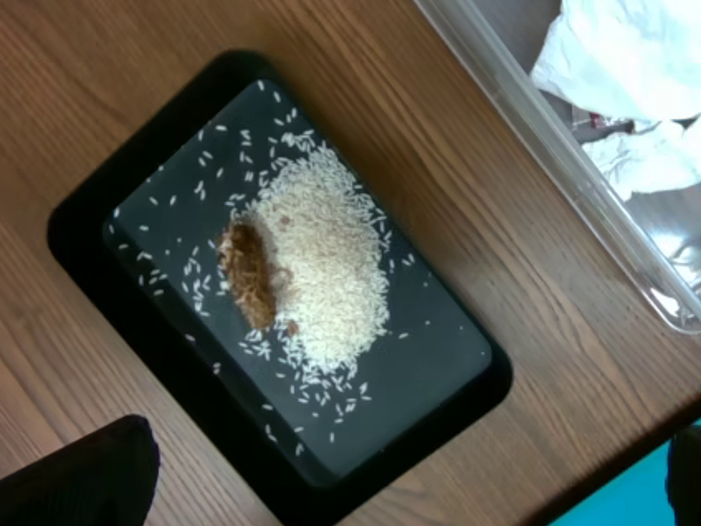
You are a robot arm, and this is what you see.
> Quick one: depth of point (495, 235)?
34.6 cm
> Tell me the distance from the viewpoint to point (690, 394).
33.5 cm
> What's the camera depth reading for point (491, 411)?
36.1 cm
> Please tell me the depth of point (452, 283) as seen from the camera.
35.5 cm
> What's the range from the camera to point (73, 161)?
39.3 cm
> What's the range from the camera to point (181, 454)?
40.7 cm
> What's the depth of point (190, 73) in this frame?
37.0 cm
> need distance point (73, 161) to point (181, 454)
22.0 cm
